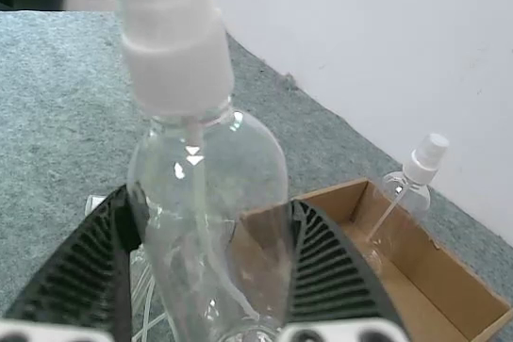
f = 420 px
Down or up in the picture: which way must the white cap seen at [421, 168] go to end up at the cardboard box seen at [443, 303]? Down
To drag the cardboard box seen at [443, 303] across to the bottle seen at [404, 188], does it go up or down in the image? Up
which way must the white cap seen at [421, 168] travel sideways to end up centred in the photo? Left
